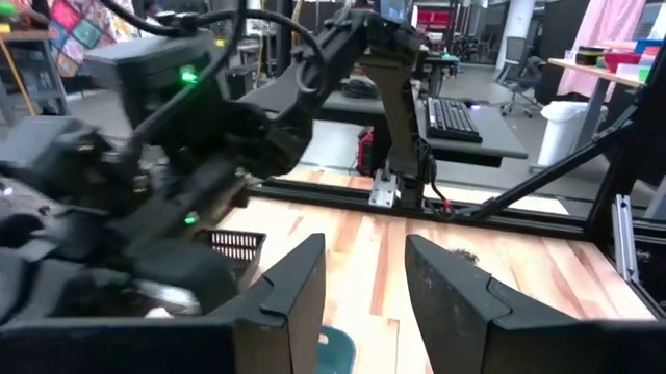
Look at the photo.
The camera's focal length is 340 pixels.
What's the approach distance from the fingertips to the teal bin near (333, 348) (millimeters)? 195
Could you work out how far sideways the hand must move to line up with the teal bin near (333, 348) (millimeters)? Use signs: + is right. -14
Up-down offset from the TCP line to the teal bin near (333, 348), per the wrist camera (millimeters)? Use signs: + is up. -238
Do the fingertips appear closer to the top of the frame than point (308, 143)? no
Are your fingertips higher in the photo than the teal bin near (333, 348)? yes
